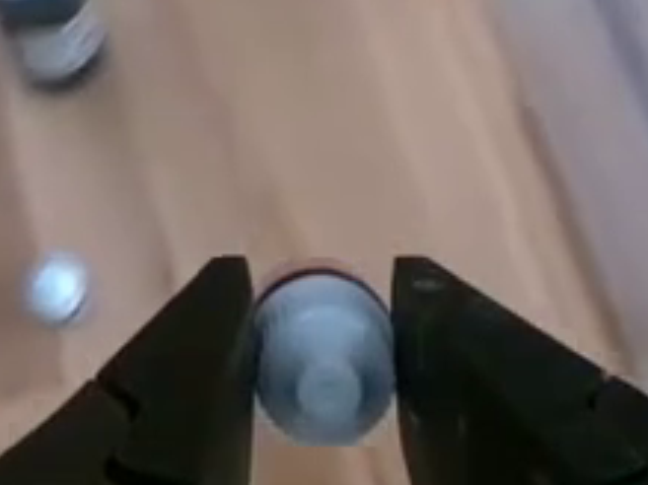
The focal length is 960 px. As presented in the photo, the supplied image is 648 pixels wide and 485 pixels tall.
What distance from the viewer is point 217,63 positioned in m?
0.347

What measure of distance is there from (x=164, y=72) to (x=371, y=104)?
0.252 feet

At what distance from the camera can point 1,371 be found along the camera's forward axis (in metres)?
0.317

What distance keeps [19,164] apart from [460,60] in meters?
0.166

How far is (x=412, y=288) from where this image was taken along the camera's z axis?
98 mm

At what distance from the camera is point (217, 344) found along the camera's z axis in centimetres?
8.2

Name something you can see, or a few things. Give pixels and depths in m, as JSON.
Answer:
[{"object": "whitish cap", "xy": [318, 371], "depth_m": 0.100}]

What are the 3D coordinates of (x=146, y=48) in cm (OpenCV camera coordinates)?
(-6.6, -7.1, 34.4)

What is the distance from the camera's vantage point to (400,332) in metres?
0.097

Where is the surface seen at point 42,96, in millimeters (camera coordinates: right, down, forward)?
(-102, -53, 335)

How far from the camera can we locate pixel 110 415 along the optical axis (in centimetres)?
6.9

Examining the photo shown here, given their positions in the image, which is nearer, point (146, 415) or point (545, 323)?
point (146, 415)

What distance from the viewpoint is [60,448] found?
6.5cm

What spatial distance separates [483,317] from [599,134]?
28.8cm

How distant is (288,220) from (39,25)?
11.2 centimetres

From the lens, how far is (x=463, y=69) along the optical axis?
1.178 ft

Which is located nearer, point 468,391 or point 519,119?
point 468,391

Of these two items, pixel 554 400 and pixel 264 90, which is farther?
pixel 264 90
